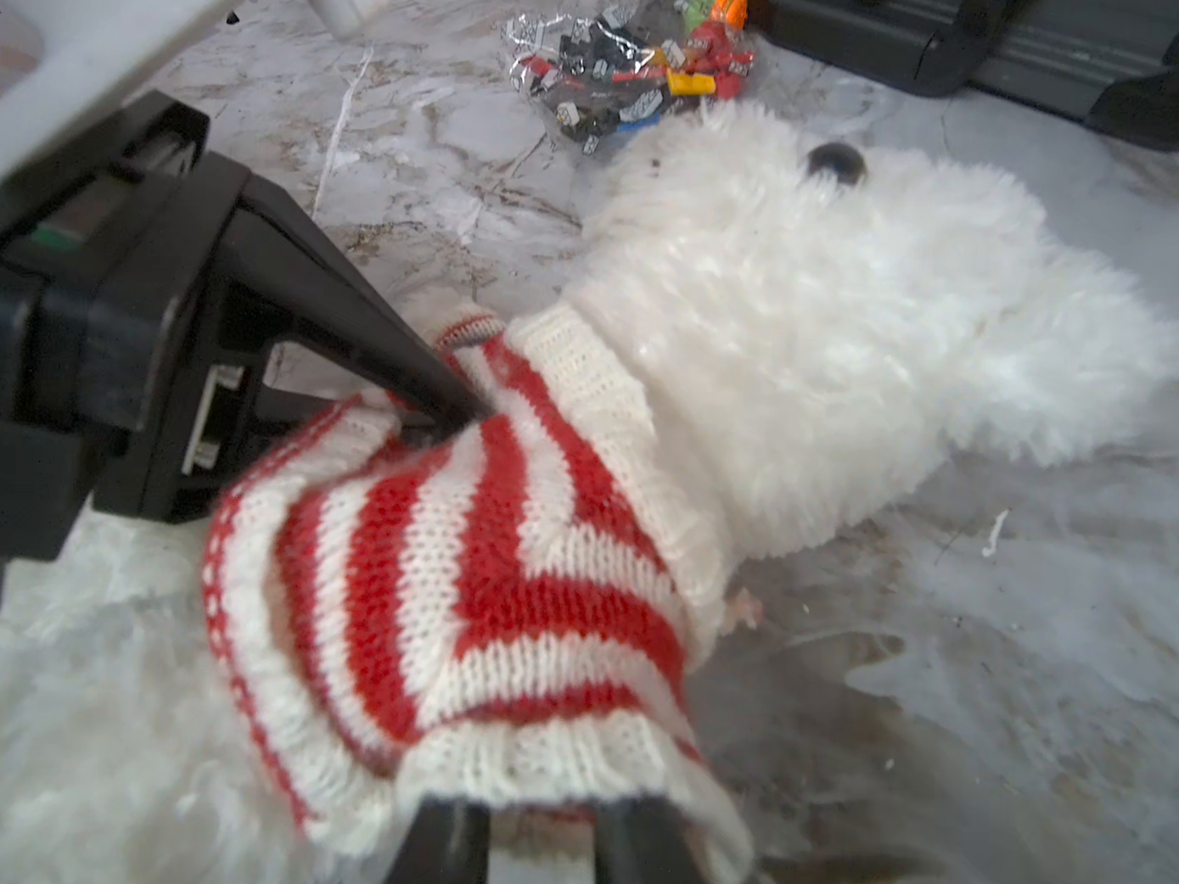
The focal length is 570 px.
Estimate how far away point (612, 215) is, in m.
0.161
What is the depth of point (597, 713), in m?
0.078
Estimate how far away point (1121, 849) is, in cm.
13.6
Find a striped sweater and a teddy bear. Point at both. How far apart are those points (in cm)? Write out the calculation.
Striped sweater: pixel (466, 601), depth ~ 9.4 cm
Teddy bear: pixel (421, 622), depth ~ 9.5 cm
Offset across the image ~ 0.8 cm
Depth offset = 9.5 - 9.4 = 0.1 cm
Total distance = sqrt(offset across the image**2 + depth offset**2) = sqrt(0.8**2 + 0.1**2) = 0.8 cm
